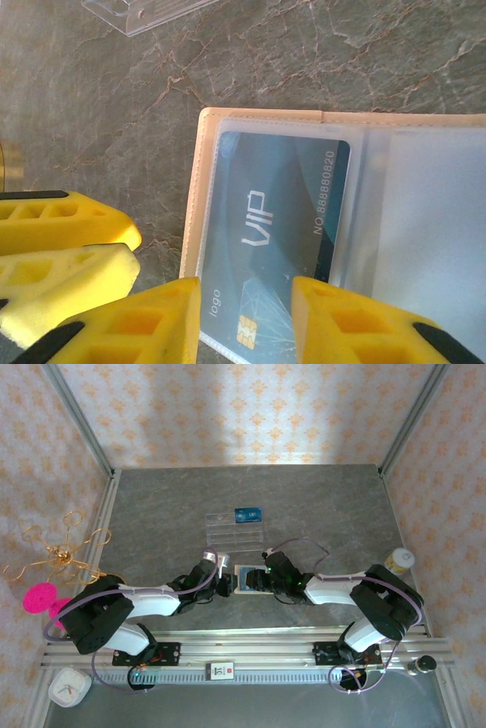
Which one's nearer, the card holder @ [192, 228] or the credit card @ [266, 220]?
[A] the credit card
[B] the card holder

A

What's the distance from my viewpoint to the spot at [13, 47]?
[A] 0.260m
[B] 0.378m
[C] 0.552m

B

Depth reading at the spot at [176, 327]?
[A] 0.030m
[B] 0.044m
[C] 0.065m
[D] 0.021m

C

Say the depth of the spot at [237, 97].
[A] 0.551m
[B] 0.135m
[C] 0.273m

B

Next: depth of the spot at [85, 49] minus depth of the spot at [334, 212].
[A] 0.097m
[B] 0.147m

B

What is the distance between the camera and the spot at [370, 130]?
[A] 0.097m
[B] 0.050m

A

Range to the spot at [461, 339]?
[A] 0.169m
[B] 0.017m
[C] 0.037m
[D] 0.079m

D

